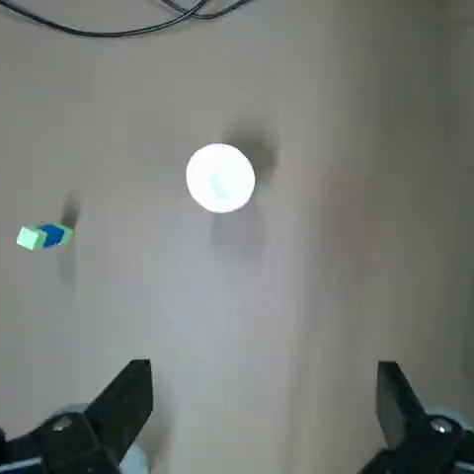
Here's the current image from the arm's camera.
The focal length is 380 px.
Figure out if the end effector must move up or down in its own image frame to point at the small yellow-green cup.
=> up
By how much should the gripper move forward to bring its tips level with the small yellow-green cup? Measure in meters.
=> 0.278
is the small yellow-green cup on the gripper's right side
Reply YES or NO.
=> NO.
